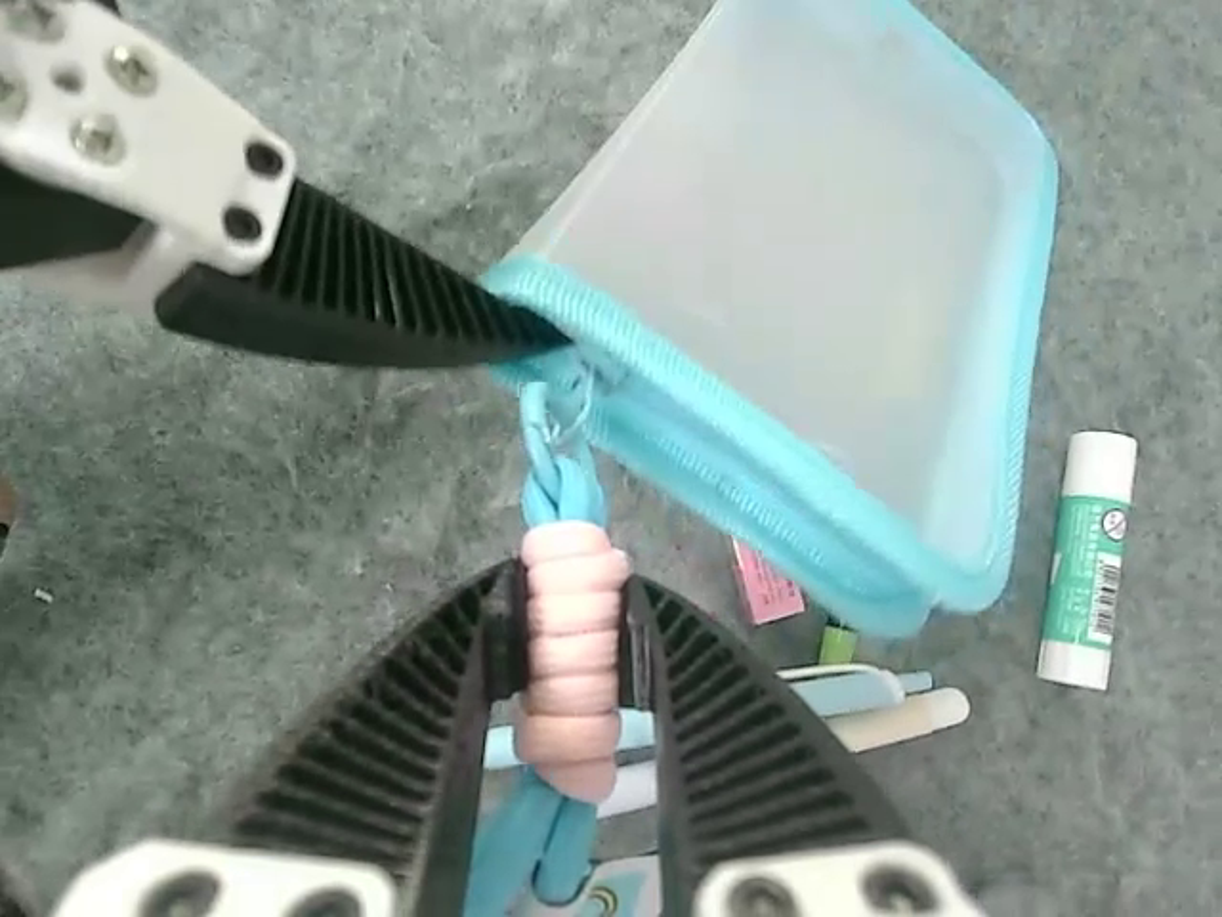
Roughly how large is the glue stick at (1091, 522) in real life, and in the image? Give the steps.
Actual size ≈ 8.3 cm
Edges: (1071, 684), (1103, 432)
Size in pixels = sqrt((1103 - 1071)^2 + (684 - 432)^2) = 254 px
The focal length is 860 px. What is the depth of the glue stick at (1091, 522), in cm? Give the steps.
Distance = focal length * actual size / size in pixels = 860 * 8.3 / 254 = 28.1 cm
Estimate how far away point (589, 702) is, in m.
0.125
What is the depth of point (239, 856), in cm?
7.3
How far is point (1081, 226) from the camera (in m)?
0.313
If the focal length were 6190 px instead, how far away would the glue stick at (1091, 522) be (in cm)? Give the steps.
Distance = focal length * actual size / size in pixels = 6190 * 8.3 / 254 = 202.3 cm
